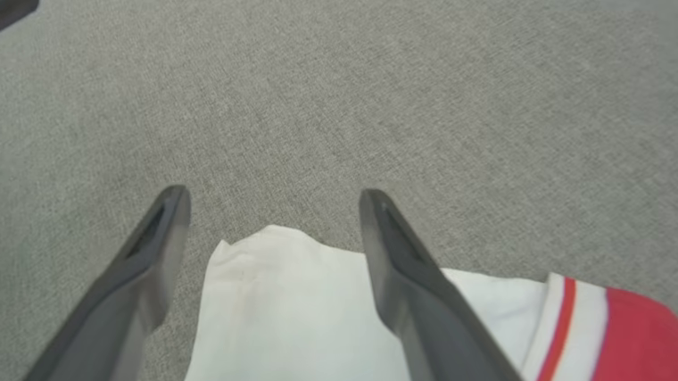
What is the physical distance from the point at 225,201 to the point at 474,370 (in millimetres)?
141

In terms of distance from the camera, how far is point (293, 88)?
0.222 m

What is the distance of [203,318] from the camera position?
0.159m

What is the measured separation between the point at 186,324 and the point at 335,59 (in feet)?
0.491

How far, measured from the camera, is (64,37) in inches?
10.68

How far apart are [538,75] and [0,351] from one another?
0.273 m

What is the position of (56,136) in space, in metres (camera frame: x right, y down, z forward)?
(-0.160, -0.030, 0.224)

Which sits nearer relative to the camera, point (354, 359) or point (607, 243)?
point (354, 359)

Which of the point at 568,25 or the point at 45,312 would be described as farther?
the point at 568,25

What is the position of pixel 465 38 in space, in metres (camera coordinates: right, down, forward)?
(0.064, -0.078, 0.234)

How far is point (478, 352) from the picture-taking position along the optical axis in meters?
0.072

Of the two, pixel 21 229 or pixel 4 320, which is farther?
pixel 21 229

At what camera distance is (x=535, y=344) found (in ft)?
0.479

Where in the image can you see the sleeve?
(294, 356)

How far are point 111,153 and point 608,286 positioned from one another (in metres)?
0.219

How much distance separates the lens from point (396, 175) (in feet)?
0.628

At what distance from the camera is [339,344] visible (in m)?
0.153

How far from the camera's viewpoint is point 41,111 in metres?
0.236
